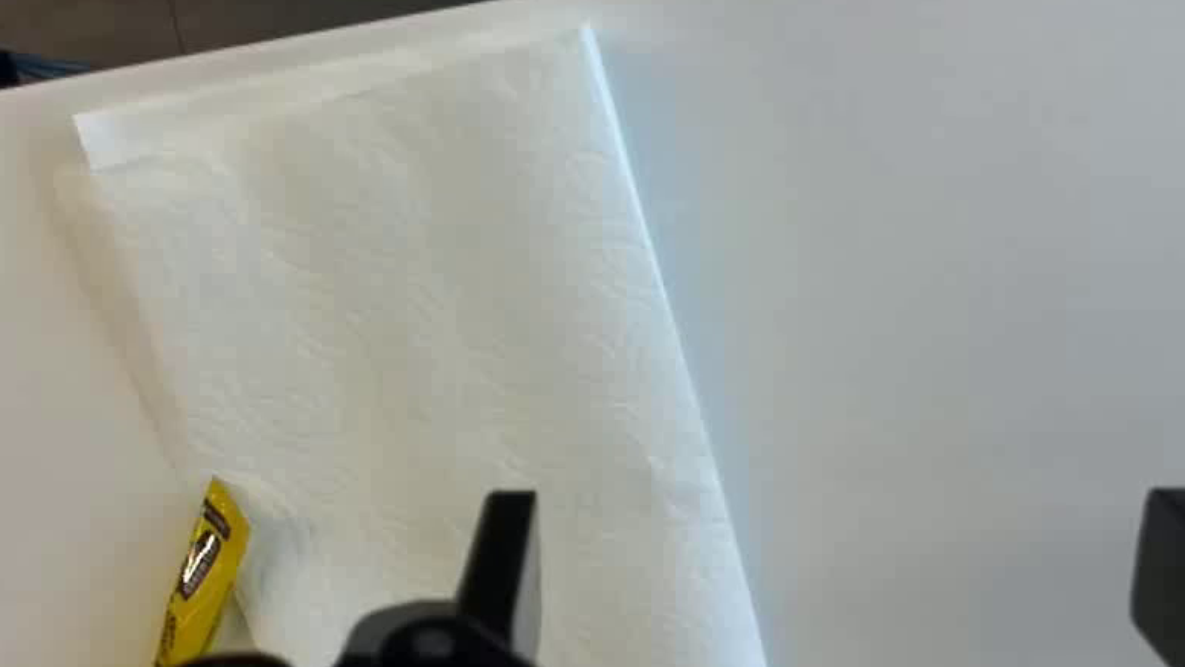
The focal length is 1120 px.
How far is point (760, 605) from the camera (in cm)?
39.3
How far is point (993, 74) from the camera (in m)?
0.33
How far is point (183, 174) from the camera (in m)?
0.34
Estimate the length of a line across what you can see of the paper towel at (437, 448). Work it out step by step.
Actual span ~ 15.5 cm
Edges: (250, 502), (687, 377)
Apparent span = sqrt((687 - 250)**2 + (502 - 377)**2) = 455 px
